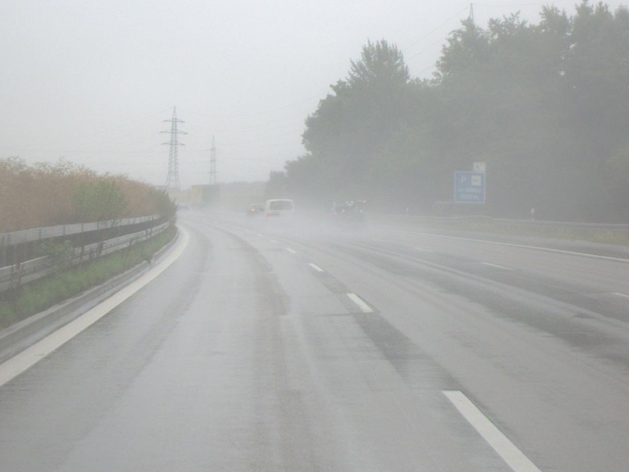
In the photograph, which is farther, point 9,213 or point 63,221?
point 63,221

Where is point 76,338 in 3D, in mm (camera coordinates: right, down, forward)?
(-2720, 1163, 22278)

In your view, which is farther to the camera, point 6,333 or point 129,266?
point 129,266

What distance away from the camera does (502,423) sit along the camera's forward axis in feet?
44.5

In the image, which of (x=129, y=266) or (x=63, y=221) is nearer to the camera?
(x=63, y=221)

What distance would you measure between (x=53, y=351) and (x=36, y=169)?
16.9 m

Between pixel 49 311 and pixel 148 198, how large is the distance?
69.3ft

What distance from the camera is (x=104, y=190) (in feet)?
154

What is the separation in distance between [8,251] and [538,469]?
639 inches

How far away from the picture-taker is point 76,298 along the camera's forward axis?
28616 mm

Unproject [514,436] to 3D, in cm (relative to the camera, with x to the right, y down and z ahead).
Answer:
(130, 131, 1279)

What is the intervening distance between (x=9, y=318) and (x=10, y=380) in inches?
266

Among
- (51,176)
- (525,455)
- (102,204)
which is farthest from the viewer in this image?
(102,204)

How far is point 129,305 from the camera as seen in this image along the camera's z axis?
29.5 m

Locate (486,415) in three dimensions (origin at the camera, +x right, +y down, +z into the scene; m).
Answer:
(1.24, 1.29, 14.08)

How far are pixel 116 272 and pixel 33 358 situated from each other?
1570cm

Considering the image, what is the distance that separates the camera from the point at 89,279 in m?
30.8

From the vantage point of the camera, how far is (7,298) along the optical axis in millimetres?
24660

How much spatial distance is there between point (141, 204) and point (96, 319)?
20392 millimetres

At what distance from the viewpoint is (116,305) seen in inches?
1162

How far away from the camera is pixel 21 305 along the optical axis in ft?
79.1

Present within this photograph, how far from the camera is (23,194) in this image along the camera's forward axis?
1298 inches

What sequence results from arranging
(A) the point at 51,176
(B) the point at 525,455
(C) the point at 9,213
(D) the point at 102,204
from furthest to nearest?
(D) the point at 102,204 → (A) the point at 51,176 → (C) the point at 9,213 → (B) the point at 525,455
